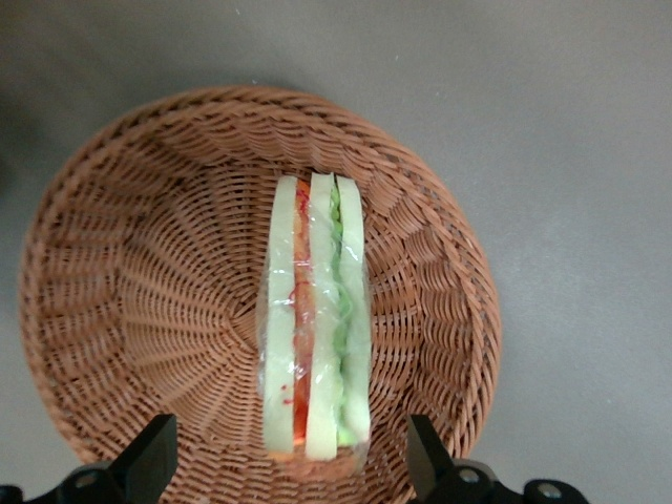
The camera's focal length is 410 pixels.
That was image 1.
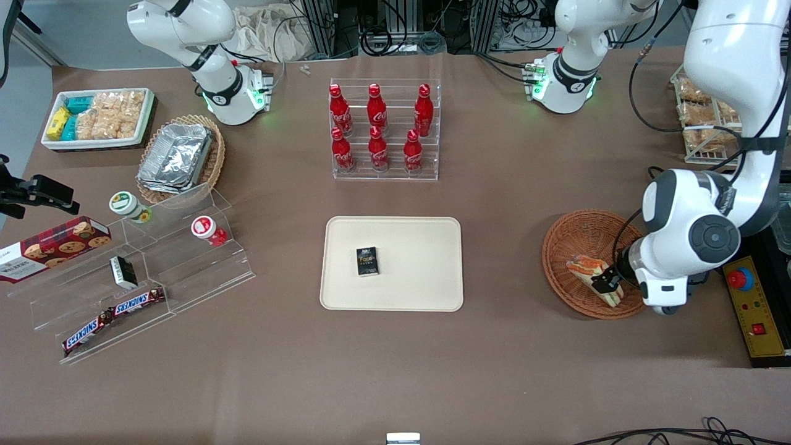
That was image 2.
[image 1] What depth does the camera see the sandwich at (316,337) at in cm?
18.2 centimeters
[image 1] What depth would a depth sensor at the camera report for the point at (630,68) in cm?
23.6 centimeters
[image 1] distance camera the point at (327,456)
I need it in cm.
17.4 centimeters
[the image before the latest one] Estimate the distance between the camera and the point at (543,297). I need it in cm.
26.7 centimeters
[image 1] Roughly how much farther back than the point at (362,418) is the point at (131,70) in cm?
8.4 centimeters
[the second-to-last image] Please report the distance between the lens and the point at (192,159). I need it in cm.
24.2 centimeters
